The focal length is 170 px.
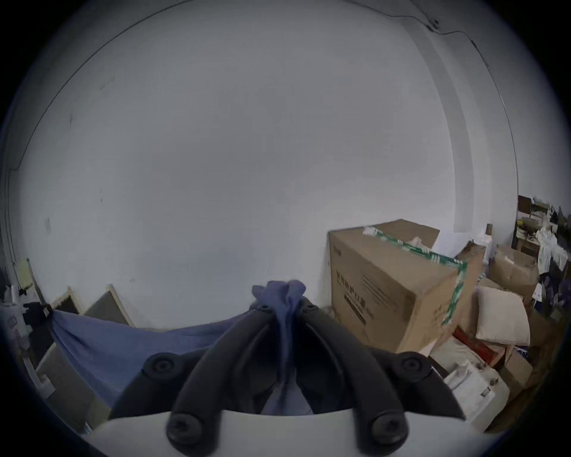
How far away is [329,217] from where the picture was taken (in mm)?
862

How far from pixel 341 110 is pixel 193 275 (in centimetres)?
119.8

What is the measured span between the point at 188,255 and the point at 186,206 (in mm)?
254

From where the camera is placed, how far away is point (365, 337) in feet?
1.838

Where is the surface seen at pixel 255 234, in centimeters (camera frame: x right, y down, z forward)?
(-15.0, 2.7, 82.1)

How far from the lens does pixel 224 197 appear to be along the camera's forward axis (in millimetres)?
755

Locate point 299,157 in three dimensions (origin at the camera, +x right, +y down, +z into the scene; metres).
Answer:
(0.068, -0.343, 0.762)

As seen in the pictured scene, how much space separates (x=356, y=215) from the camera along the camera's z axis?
0.882 m

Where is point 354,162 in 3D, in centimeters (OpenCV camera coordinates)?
(36.9, -35.1, 80.9)

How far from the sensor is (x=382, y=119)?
764 mm

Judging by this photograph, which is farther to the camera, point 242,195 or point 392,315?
point 242,195

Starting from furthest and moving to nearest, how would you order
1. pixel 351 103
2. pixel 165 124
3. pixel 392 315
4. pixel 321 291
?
pixel 321 291, pixel 351 103, pixel 165 124, pixel 392 315

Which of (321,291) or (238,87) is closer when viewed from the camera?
(238,87)

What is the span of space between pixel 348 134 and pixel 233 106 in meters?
0.595

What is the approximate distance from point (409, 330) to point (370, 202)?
2.332 ft

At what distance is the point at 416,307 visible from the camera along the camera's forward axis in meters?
0.314

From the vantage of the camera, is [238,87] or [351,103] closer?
[238,87]

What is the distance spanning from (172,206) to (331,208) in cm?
81.5

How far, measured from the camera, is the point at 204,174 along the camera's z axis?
71.3 centimetres

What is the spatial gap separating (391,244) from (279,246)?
0.536 m

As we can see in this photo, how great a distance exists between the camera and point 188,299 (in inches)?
33.11

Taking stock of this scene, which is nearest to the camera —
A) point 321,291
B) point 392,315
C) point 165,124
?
point 392,315

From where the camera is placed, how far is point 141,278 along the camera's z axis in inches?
30.05
